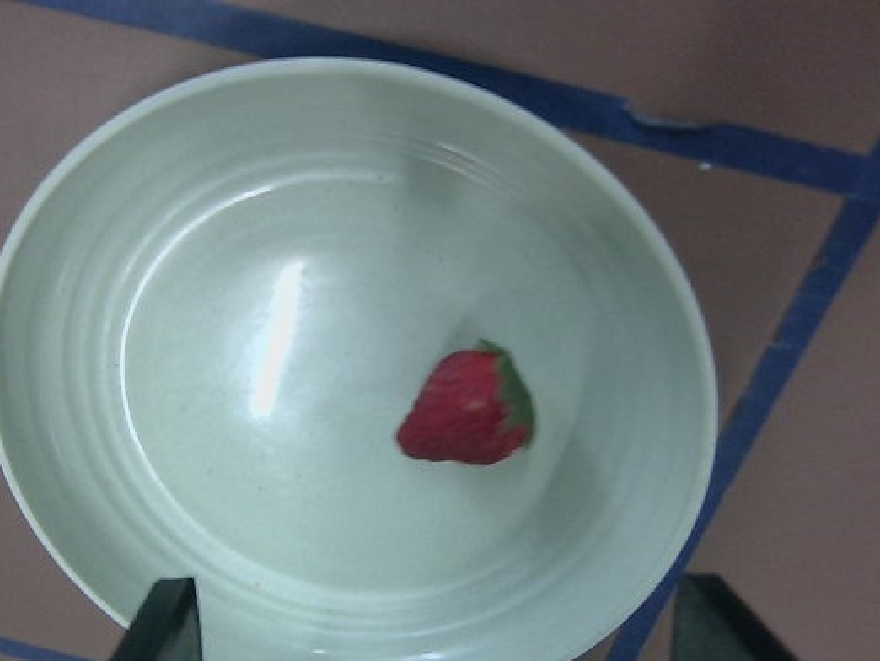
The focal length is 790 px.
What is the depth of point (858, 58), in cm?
18.2
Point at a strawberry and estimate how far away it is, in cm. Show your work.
Pixel: (471, 417)
Endpoints: (399, 444), (523, 383)
Apparent span = sqrt((523 - 399)**2 + (444 - 383)**2) = 138 px
Real span ~ 4.0 cm
Depth = focal length * real span / apparent span = 790 * 4.0 / 138 = 22.9 cm
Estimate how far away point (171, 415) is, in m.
0.245
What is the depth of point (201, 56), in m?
0.201
